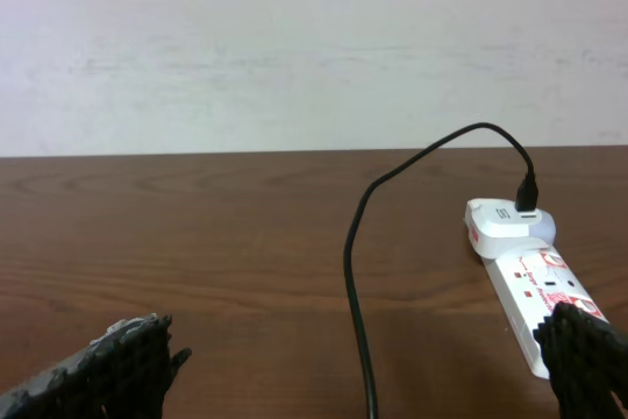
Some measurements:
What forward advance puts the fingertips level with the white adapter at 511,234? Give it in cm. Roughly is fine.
22 cm
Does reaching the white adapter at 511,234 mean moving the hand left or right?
Right
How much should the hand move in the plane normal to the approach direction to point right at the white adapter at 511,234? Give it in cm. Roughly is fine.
Right by 14 cm and down by 9 cm
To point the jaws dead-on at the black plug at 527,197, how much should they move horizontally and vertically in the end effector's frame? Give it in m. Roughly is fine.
Right by 0.16 m and down by 0.06 m
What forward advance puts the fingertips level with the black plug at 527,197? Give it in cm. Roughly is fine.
24 cm
